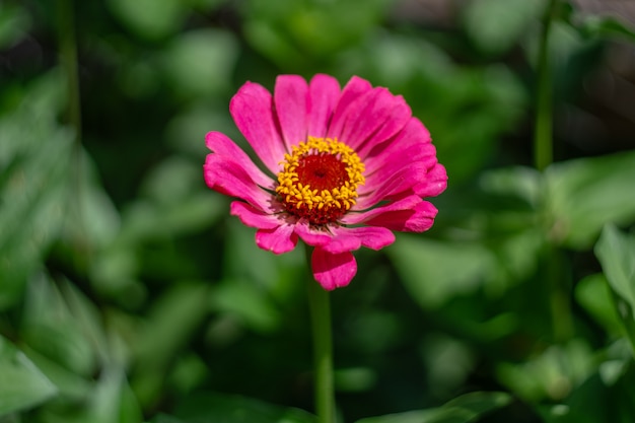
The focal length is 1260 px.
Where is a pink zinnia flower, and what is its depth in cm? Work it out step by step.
Location: (326, 168)
Opposite edges: (206, 142), (439, 193)
Size in pixels = √((439 − 206)² + (193 − 142)²) = 239 px
True size ≈ 6.3 cm
Distance from the camera = focal length × true size / size in pixels = 1260 × 6.3 / 239 = 33.2 cm
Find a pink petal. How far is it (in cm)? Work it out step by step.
Location: (399, 215)
Opposite edges: (343, 219), (436, 212)
Size in pixels = √((436 − 343)² + (219 − 212)²) = 93 px
True size ≈ 2.3 cm
Distance from the camera = focal length × true size / size in pixels = 1260 × 2.3 / 93 = 31.2 cm
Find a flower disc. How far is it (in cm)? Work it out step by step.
Location: (320, 180)
Opposite edges: (293, 214), (346, 145)
Size in pixels = √((346 − 293)² + (214 − 145)²) = 87 px
True size ≈ 2.3 cm
Distance from the camera = focal length × true size / size in pixels = 1260 × 2.3 / 87 = 33.3 cm
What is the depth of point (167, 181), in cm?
48.0
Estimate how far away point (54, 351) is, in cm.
37.9
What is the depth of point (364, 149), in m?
0.340
